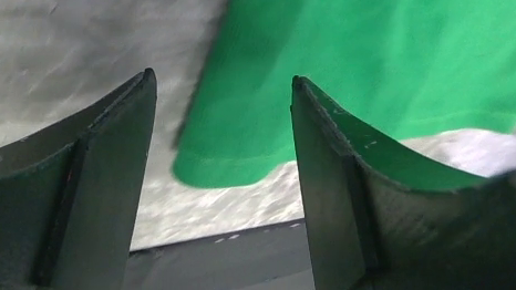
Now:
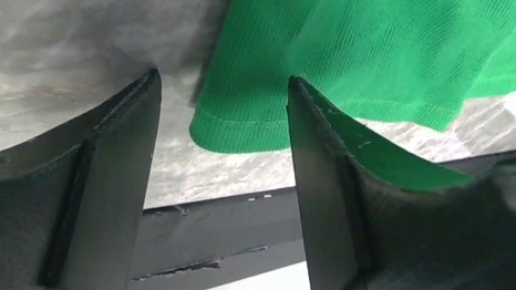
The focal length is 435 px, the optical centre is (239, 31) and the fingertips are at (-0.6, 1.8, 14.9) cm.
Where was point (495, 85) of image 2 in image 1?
[425, 127]
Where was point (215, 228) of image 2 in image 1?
[185, 271]
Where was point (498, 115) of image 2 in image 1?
[435, 153]
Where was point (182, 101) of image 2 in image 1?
[163, 145]
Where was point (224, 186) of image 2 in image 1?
[195, 227]
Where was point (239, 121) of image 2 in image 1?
[216, 159]
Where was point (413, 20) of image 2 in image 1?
[353, 72]
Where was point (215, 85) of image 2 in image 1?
[193, 129]
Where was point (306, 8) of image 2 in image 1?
[268, 65]
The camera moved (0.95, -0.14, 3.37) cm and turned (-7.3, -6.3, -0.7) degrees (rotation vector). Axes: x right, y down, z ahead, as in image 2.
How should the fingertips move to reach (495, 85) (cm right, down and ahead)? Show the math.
Match in image 1: (425, 127)
Lens distortion: small, but there's too little parallax to triangulate reliably
Estimated depth ~ 24.4 cm
Right of the camera ~ 14.5 cm
Down from the camera ~ 3.1 cm
Offset = (right, down, depth) - fingertips = (14.5, 3.1, 24.4) - (-0.6, 1.8, 14.9) = (15.1, 1.3, 9.5) cm
Between the fingers? no
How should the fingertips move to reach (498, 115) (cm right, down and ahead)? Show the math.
Match in image 1: (435, 153)
Lens distortion: small, but there's too little parallax to triangulate reliably
Estimated depth ~ 30.7 cm
Right of the camera ~ 18.5 cm
Down from the camera ~ 6.0 cm
Offset = (right, down, depth) - fingertips = (18.5, 6.0, 30.7) - (-0.6, 1.8, 14.9) = (19.1, 4.2, 15.8) cm
Between the fingers? no
